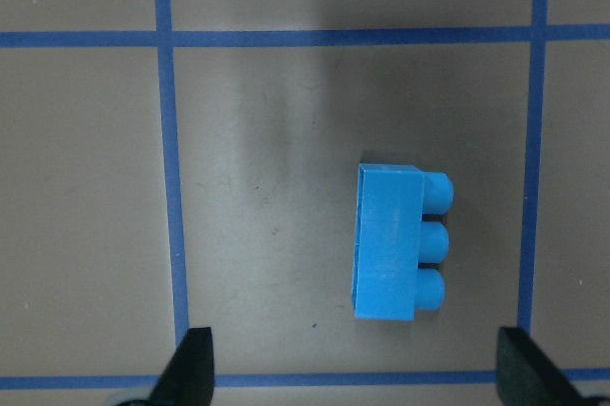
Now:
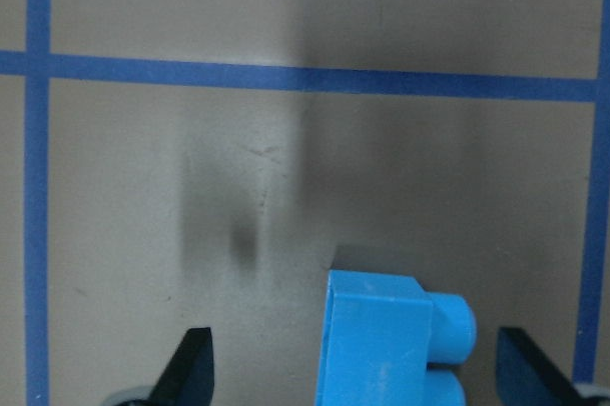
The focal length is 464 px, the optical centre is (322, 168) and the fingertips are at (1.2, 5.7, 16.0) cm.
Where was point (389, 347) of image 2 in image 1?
[398, 201]
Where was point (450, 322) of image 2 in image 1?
[436, 186]
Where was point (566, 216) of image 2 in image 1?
[514, 120]
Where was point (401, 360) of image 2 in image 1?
[406, 209]
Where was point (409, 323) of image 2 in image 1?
[409, 186]
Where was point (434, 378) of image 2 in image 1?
[427, 224]
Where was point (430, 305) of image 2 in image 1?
[422, 174]
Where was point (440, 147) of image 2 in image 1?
[427, 78]
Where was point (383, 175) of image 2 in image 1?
[390, 99]
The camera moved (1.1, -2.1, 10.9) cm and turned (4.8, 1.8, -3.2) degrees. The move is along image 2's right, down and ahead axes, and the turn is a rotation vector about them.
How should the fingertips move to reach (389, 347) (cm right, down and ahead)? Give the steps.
In image 1: (398, 201)
Lens distortion: small
Corrected for the turn = (398, 201) rotated by (-4.8, -1.8, 3.2) degrees = (381, 244)
Shift in y = 244 - 347 = -103 px
Pixels from centre = 244 - 168 = 76 px
Depth = (focal length · move down - pixels from centre · move ahead) / shift = (464 · (-2.1) - 76 · 10.9) / (-103) = (-974.4 - 828.4) / (-103) = -1802.8 / (-103) = 17.5 cm
Right of the camera = (x - centre x) · depth / focal length = (389 - 322) · 17.5 / 464 = 2.5 cm
Down from the camera = (y - centre y) · depth / focal length = (347 - 168) · 17.5 / 464 = 6.8 cm
Offset = (right, down, depth) - fingertips = (2.5, 6.8, 17.5) - (1.2, 5.7, 16.0) = (1.3, 1.1, 1.5) cm
Would the fingertips close on that exact spot? maybe
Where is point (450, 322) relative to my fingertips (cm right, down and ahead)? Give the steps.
In image 1: (436, 186)
Lens distortion: small
Corrected for the turn = (436, 186) rotated by (-4.8, -1.8, 3.2) degrees = (419, 231)
Shift in y = 231 - 322 = -91 px
Pixels from centre = 231 - 168 = 63 px
Depth = (focal length · move down - pixels from centre · move ahead) / shift = (464 · (-2.1) - 63 · 10.9) / (-91) = (-974.4 - 686.7) / (-91) = -1661.1 / (-91) = 18.3 cm
Right of the camera = (x - centre x) · depth / focal length = (450 - 322) · 18.3 / 464 = 5.0 cm
Down from the camera = (y - centre y) · depth / focal length = (322 - 168) · 18.3 / 464 = 6.1 cm
Offset = (right, down, depth) - fingertips = (5.0, 6.1, 18.3) - (1.2, 5.7, 16.0) = (3.8, 0.4, 2.3) cm
Would the fingertips close on that exact spot? no
